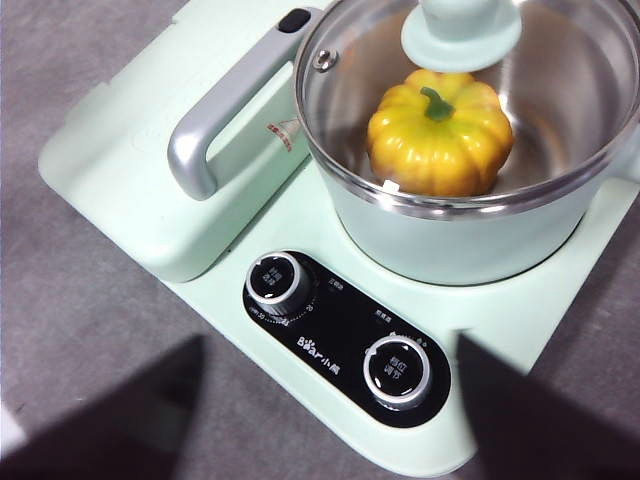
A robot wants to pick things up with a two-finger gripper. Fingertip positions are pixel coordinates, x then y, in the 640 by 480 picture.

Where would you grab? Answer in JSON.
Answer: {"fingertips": [[254, 241], [315, 337]]}

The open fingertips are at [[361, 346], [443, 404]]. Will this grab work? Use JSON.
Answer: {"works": true}

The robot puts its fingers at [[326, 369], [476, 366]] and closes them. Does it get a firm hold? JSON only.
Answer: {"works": true}

